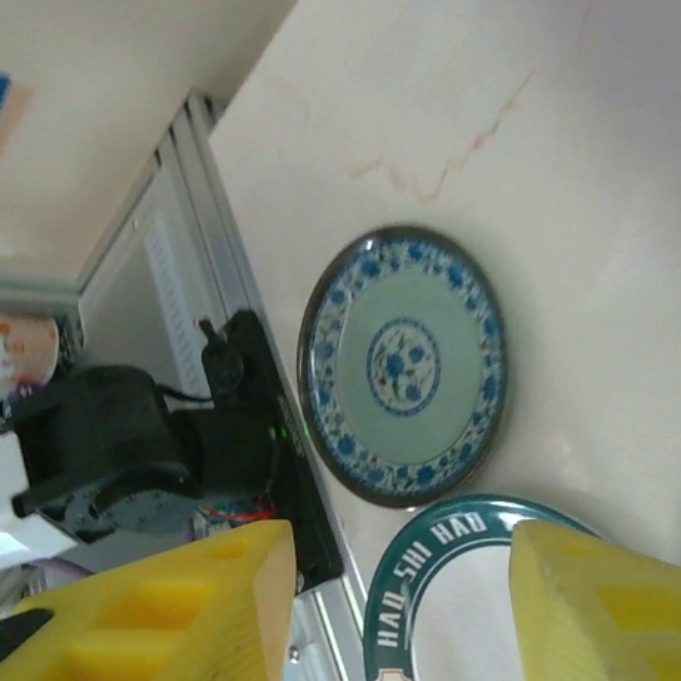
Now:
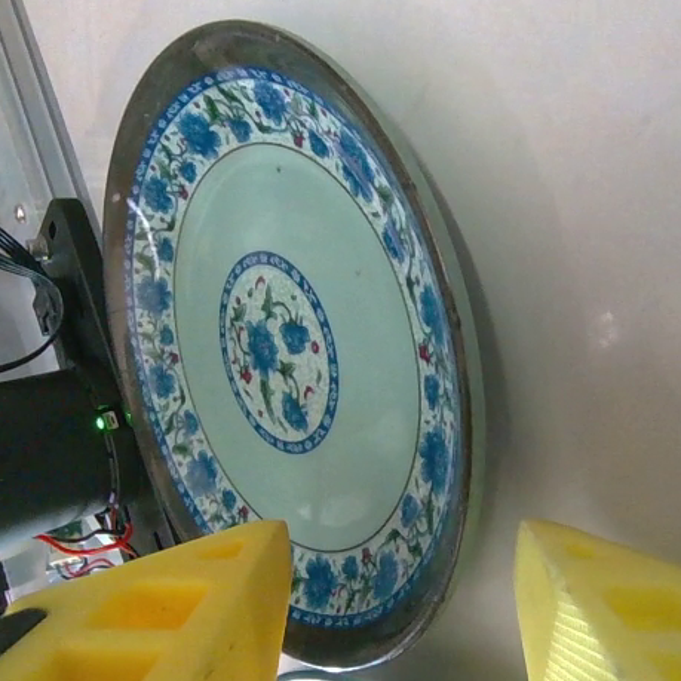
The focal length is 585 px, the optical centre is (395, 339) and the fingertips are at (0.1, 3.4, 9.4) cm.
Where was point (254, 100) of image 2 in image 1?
[406, 253]
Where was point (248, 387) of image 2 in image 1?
[383, 388]
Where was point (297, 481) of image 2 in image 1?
[408, 431]
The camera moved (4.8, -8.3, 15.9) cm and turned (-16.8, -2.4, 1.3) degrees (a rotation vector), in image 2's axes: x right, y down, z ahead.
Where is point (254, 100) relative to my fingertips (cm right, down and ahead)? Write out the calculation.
Same point in image 1: (406, 253)
Lens distortion: small
Without the rotation = (406, 253) rotated by (16.8, 2.4, -1.3) degrees = (429, 63)
Disparity in x = 429 - 254 = 175 px
Pixels from centre = 429 - 395 = 34 px
Depth = (focal length * move right - pixels from centre * move ahead) / disparity = (585 * 4.8 - 34 * 15.9) / 175 = (2808 - 540.6) / 175 = 2267.4 / 175 = 13.0 cm
Right of the camera = (x - centre x) * depth / focal length = (254 - 395) * 13.0 / 585 = -3.1 cm
Down from the camera = (y - centre y) * depth / focal length = (100 - 339) * 13.0 / 585 = -5.3 cm
From the fingertips = (right, down, depth) - fingertips = (-3.1, -5.3, 13.0) - (0.1, 3.4, 9.4) = (-3.2, -8.7, 3.6) cm
If I closed now, would that point be between the fingertips? no
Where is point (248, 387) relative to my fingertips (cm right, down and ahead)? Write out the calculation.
Same point in image 1: (383, 388)
Lens distortion: small
Without the rotation = (383, 388) rotated by (16.8, 2.4, -1.3) degrees = (407, 214)
Disparity in y = 214 - 387 = -173 px
Pixels from centre = 214 - 339 = -125 px
Depth = (focal length * move down - pixels from centre * move ahead) / disparity = (585 * (-8.3) - (-125) * 15.9) / (-173) = (-4855.5 - (-1987.5)) / (-173) = -2868 / (-173) = 16.6 cm
Right of the camera = (x - centre x) * depth / focal length = (248 - 395) * 16.6 / 585 = -4.2 cm
Down from the camera = (y - centre y) * depth / focal length = (387 - 339) * 16.6 / 585 = 1.4 cm
From the fingertips = (right, down, depth) - fingertips = (-4.2, 1.4, 16.6) - (0.1, 3.4, 9.4) = (-4.3, -2.0, 7.2) cm
If I closed now, would that point be between the fingertips? no
